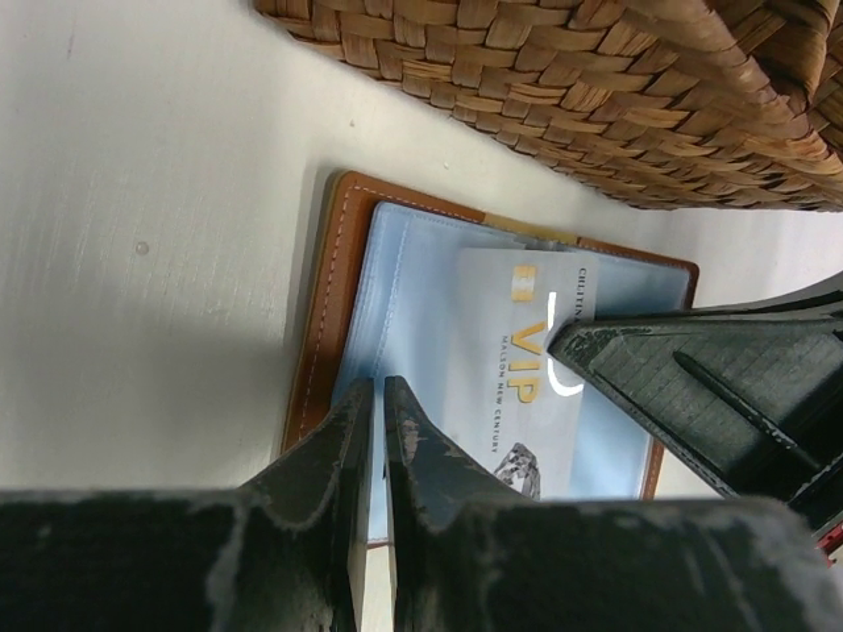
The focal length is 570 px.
How far forward of the tool tip is the basket near <606, 92>, along the tool axis? [millimetres] Return JSON.
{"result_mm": 31}
Is the basket near <606, 92> sitting left or right of the fingertips? Return JSON.
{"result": "right"}
For this image, determine the depth of the card holder near <408, 303>. [millimetres] Return JSON.
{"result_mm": 156}
In which direction and by how much should the end effector translate sideways to align with the card holder near <408, 303>? [millimetres] Return JSON. Use signs: + is right.
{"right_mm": 9}
